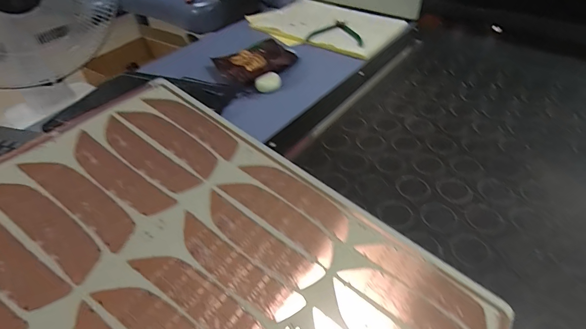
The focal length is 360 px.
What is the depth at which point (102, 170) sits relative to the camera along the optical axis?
1.137 ft

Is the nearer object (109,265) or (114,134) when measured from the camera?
(109,265)

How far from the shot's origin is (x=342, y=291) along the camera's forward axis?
315 mm

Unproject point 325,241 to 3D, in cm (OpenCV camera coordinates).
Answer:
(3.1, 7.5, 34.5)

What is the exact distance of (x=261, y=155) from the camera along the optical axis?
40.2 cm

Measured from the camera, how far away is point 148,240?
311 millimetres

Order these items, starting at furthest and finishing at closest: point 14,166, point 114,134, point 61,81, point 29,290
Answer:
point 61,81 > point 114,134 > point 14,166 > point 29,290

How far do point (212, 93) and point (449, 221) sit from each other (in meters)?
0.425

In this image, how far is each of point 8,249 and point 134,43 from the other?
118.1cm

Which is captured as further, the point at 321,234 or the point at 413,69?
the point at 413,69

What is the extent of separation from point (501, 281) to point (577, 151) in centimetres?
28.1

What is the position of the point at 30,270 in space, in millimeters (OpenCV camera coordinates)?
(-203, 82, 277)

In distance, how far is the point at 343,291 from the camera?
0.315m

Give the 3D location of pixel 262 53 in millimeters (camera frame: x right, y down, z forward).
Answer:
(-64, -233, 752)

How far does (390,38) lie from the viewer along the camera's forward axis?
82.3cm

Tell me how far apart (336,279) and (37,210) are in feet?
0.869

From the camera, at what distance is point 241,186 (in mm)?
372

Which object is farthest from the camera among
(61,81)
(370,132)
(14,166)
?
(61,81)

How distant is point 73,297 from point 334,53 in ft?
2.104

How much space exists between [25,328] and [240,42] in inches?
28.35

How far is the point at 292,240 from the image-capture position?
0.341 meters

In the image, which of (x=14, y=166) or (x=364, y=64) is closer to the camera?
(x=14, y=166)

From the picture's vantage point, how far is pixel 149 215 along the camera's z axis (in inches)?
12.90
